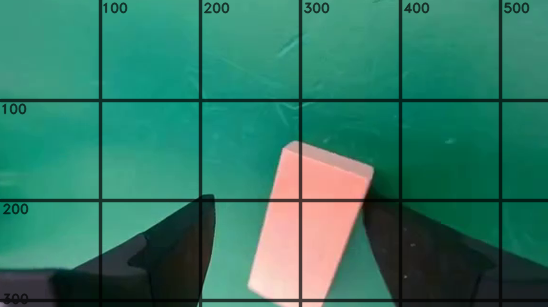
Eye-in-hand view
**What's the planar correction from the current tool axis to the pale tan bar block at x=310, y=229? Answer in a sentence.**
Relative to where the gripper currently aims, the pale tan bar block at x=310, y=229 lies 0.9 centimetres right and 1.0 centimetres down.

